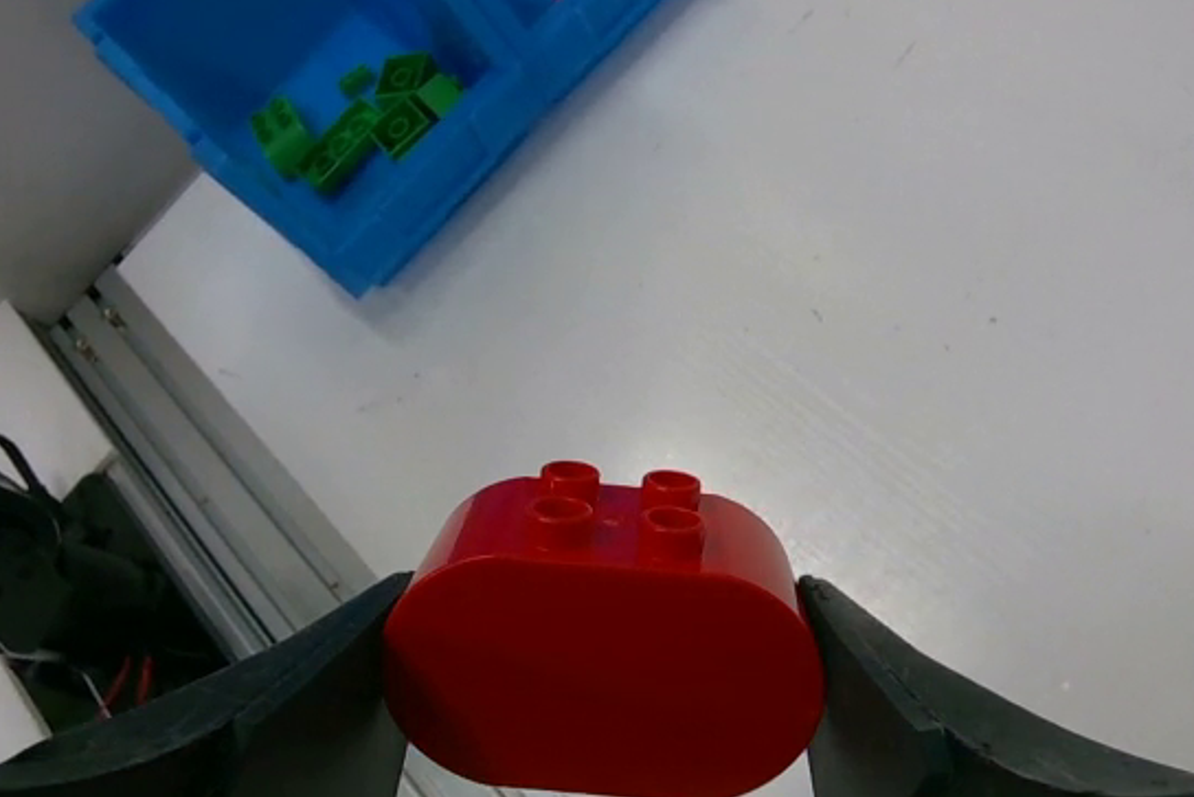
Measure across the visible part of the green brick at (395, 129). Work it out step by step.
Physical size: about 3.5 cm
Opposite edges: (380, 145), (420, 105)
Size in pixels = sqrt((420 - 380)^2 + (145 - 105)^2) = 57 px
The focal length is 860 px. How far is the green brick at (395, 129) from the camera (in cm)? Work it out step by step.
Depth = focal length * physical size / size in pixels = 860 * 3.5 / 57 = 52.8 cm
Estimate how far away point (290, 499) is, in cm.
47.5
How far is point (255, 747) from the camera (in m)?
0.083
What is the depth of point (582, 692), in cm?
11.7
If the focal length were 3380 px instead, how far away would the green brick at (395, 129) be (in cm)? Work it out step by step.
Depth = focal length * physical size / size in pixels = 3380 * 3.5 / 57 = 207.5 cm
